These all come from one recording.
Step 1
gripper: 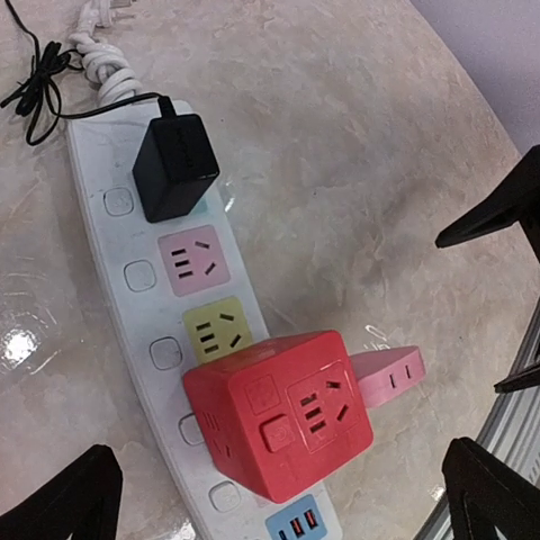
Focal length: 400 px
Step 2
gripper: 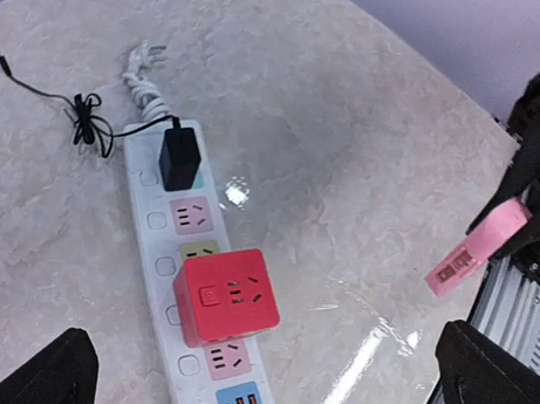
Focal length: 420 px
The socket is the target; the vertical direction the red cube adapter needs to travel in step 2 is down.
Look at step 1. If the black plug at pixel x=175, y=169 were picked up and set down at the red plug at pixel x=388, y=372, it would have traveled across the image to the right.
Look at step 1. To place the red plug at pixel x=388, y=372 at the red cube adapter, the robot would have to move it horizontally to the left in the image.
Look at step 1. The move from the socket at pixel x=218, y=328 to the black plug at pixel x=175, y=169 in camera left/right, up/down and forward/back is 0.01 meters left, 0.07 meters up and 0.04 meters back.
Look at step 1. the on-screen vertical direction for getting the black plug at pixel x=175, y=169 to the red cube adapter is down
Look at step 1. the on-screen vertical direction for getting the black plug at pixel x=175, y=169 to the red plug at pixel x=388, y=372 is down
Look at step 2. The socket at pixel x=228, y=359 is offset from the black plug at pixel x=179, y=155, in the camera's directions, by 0.04 meters right, 0.16 meters down and 0.03 meters back.
